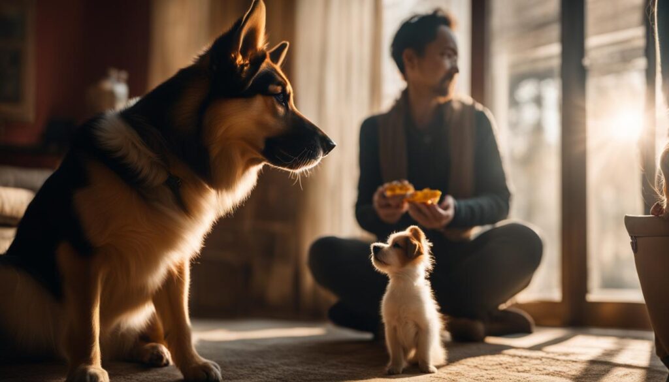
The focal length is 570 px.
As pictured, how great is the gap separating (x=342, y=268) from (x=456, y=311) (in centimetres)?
45

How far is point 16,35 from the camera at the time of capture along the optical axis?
12.5 feet

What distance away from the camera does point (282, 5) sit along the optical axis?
3463 mm

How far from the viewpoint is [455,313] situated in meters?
2.12

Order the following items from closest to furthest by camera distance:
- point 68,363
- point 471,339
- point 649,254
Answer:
1. point 649,254
2. point 68,363
3. point 471,339

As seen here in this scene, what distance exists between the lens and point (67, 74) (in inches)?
155

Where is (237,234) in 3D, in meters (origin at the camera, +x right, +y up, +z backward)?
(-0.59, -0.27, -3.45)

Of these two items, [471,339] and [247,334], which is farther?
[247,334]

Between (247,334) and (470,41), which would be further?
(470,41)

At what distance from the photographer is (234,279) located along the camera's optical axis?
3434 mm

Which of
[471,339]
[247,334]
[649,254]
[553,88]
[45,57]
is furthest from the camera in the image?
[45,57]

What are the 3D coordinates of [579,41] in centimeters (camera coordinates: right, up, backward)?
(125, 77, -291)

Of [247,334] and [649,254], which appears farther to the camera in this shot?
[247,334]

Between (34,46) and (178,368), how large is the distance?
321 cm

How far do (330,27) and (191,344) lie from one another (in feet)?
7.75

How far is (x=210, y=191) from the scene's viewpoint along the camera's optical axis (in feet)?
4.80

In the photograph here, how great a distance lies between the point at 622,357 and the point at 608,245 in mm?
1543

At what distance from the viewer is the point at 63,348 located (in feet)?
4.45

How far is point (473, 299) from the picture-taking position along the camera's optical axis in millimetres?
2090

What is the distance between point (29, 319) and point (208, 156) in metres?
0.65

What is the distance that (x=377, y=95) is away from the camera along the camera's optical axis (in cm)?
324

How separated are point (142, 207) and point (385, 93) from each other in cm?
218

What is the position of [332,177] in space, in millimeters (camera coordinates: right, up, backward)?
(-13, 79, -3293)
